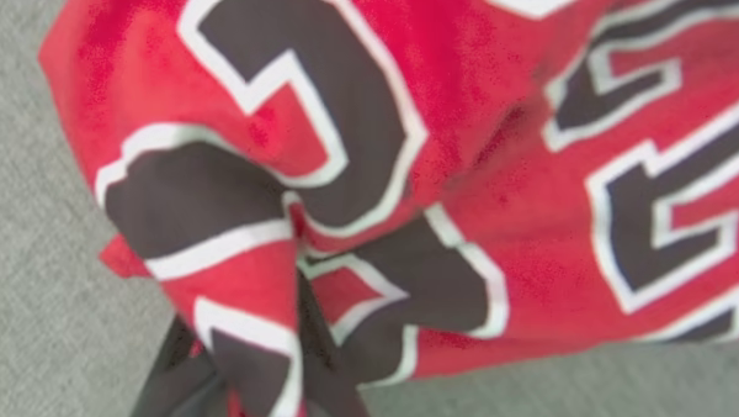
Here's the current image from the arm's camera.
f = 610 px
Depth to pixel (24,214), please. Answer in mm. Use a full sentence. The camera sees pixel (24,214) at a depth of 130 millimetres.
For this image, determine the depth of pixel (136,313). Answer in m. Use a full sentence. In this image, the depth of pixel (136,313) is roughly 0.129 metres.
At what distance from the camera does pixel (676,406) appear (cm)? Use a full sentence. Seen from the camera, pixel (676,406) lies at a depth of 13.5 centimetres.
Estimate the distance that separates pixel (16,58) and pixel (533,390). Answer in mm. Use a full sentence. Pixel (533,390) lies at a distance from pixel (16,58) of about 139 millimetres.
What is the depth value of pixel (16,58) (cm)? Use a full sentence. In this image, the depth of pixel (16,58) is roughly 13.3 centimetres.
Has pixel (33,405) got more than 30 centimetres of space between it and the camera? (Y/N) N
